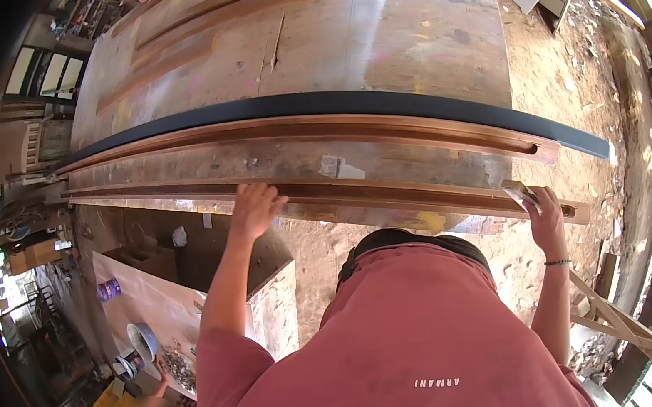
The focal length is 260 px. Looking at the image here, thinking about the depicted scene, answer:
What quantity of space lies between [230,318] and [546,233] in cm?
61.8

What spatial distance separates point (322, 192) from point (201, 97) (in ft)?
1.734

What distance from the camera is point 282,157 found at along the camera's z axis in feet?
2.173

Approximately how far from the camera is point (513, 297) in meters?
1.226

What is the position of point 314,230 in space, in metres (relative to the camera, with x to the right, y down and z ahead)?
(-0.067, 0.162, 1.525)

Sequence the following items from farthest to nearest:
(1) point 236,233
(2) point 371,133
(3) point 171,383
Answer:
(3) point 171,383
(2) point 371,133
(1) point 236,233

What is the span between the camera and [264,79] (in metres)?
0.661

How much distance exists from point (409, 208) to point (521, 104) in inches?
47.29

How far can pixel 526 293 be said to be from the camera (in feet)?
3.844

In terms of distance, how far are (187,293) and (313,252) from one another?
2.594ft

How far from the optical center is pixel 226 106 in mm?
709

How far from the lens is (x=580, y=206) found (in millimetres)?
428

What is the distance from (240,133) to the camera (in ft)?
2.234

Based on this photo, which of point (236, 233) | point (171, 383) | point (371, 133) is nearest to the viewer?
point (236, 233)

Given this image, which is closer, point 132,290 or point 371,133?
point 371,133

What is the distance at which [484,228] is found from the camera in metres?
0.541

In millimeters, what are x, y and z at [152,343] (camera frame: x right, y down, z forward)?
(-953, 691, 965)

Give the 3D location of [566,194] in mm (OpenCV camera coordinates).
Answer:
(1392, -96, 1001)

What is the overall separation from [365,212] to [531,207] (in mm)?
386

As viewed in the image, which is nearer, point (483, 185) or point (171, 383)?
point (483, 185)

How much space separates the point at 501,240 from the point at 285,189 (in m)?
1.235

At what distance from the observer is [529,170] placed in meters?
1.109

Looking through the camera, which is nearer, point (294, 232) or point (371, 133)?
point (371, 133)
